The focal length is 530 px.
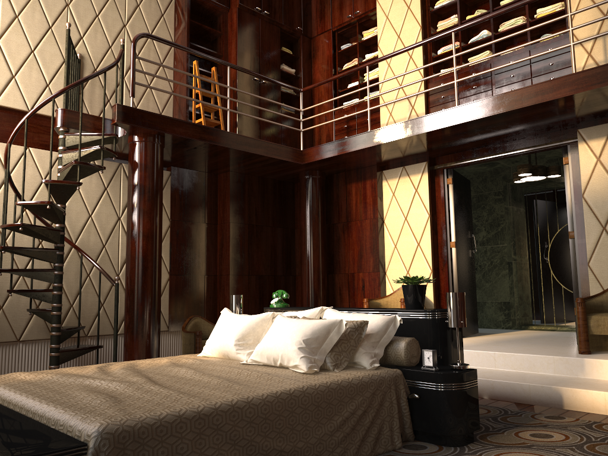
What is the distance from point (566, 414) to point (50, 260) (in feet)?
13.1

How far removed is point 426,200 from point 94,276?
3486 mm

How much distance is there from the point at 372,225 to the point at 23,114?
372 cm

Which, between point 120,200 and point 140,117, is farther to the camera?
point 120,200

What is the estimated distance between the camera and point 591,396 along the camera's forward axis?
10.7 ft

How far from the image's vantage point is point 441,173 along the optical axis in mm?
5656

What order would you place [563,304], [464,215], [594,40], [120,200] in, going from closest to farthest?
[594,40] < [120,200] < [464,215] < [563,304]

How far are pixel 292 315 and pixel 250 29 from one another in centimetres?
427

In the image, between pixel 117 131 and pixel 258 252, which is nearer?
pixel 117 131

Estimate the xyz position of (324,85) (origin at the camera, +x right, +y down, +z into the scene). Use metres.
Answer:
(0.27, -1.87, 6.89)

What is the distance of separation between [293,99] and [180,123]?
2.54 meters

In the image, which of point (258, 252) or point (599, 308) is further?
point (258, 252)

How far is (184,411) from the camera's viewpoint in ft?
5.96

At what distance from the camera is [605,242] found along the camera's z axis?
436 centimetres

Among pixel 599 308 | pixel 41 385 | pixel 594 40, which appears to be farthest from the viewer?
pixel 594 40

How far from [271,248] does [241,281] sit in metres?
0.63

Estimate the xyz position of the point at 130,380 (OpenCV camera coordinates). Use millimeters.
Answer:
(-771, 681, 2345)

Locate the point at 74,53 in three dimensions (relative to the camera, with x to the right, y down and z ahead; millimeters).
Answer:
(-2165, -1644, 4969)

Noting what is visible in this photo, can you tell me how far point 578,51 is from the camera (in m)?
4.63

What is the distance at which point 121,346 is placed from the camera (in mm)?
5343

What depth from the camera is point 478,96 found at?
5.34 metres

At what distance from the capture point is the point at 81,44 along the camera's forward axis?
210 inches

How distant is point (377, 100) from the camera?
6.27 metres
